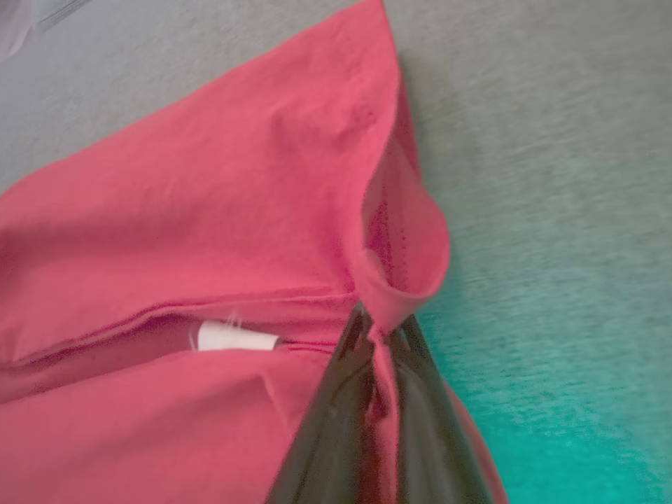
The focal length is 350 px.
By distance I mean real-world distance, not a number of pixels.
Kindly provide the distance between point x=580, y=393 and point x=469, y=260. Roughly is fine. roughly 2in
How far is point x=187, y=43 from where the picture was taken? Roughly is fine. roughly 7in
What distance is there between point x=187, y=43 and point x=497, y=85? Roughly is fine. roughly 6in
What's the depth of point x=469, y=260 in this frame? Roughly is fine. roughly 4in
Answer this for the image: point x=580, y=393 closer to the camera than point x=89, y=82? yep
